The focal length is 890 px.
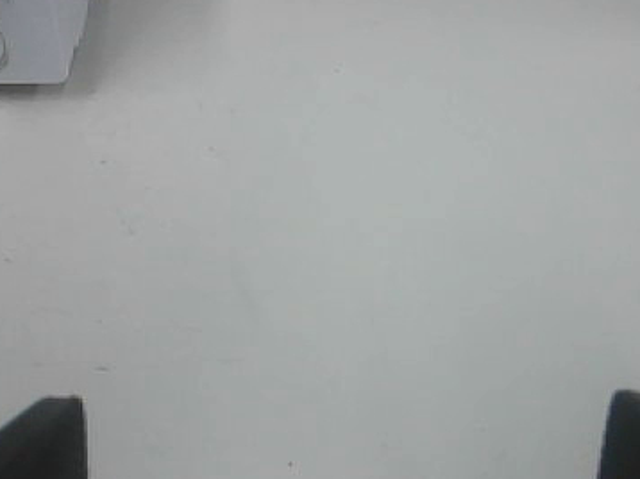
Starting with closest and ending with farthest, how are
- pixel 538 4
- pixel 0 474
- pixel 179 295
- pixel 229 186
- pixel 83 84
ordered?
pixel 0 474
pixel 179 295
pixel 229 186
pixel 83 84
pixel 538 4

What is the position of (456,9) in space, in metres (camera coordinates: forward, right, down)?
(0.595, 0.092, -0.154)

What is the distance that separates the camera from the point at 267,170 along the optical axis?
0.493 m

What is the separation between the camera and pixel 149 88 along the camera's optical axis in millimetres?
532

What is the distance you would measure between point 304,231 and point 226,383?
97 millimetres

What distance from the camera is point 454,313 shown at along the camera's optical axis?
0.437 meters

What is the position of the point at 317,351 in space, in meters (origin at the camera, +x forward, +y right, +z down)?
(0.421, -0.001, 0.053)

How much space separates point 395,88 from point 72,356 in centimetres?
25.1

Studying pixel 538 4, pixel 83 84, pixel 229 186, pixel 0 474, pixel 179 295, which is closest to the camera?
pixel 0 474

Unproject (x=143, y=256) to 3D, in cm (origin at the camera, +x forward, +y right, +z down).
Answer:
(45.3, -8.9, 0.8)

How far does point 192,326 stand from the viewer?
1.403 ft

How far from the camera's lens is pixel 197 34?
1.859ft

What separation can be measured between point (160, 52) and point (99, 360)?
22.0 centimetres

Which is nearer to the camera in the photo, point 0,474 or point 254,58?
point 0,474

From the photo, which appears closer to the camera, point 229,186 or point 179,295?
point 179,295

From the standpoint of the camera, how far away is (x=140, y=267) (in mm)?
448

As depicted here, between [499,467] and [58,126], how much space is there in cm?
30.3

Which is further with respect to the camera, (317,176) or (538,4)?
(538,4)

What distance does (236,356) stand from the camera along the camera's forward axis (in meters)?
0.418

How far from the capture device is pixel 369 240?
1.526 feet

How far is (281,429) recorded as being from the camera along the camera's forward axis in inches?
15.55

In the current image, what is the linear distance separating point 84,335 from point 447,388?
0.560ft

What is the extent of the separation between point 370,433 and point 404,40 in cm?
27.9
